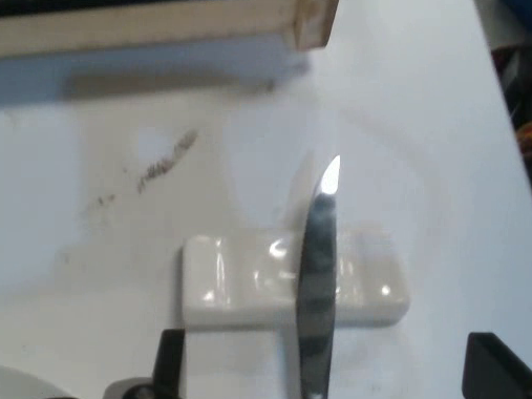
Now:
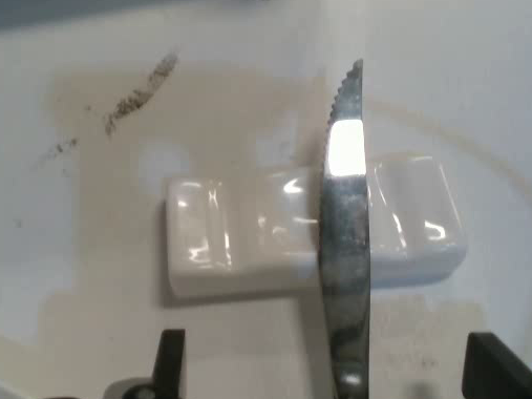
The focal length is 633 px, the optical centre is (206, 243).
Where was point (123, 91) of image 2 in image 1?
[152, 158]
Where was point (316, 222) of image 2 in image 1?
[296, 274]
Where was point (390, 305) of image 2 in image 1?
[349, 342]
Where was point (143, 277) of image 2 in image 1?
[160, 308]
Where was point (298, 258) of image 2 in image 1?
[281, 303]
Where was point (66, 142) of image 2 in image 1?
[106, 197]
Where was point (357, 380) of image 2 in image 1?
[319, 398]
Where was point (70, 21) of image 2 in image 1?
[114, 99]
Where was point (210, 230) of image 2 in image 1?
[215, 276]
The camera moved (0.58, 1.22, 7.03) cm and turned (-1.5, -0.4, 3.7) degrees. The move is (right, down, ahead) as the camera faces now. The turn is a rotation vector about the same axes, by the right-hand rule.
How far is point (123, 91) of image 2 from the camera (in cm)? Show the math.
Match in image 1: (152, 158)
Lens distortion: small
Corrected for the turn = (152, 158) rotated by (1.5, 0.4, -3.7) degrees = (150, 145)
Shift in y = 145 - 91 = 54 px
Pixels from centre = 145 - 243 = -98 px
Depth = (focal length * move down - pixels from centre * move ahead) / shift = (633 * 1.22 - (-98) * 7.03) / 54 = (772.26 - (-688.94)) / 54 = 1461.2 / 54 = 27.1 cm
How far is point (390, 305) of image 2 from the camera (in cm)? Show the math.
Match in image 1: (349, 342)
Lens distortion: small
Corrected for the turn = (349, 342) rotated by (1.5, 0.4, -3.7) degrees = (359, 316)
Shift in x = 359 - 390 = -31 px
Pixels from centre = 359 - 206 = 153 px
Depth = (focal length * move right - pixels from centre * move ahead) / shift = (633 * 0.58 - 153 * 7.03) / (-31) = (367.14 - 1075.59) / (-31) = -708.45 / (-31) = 22.9 cm
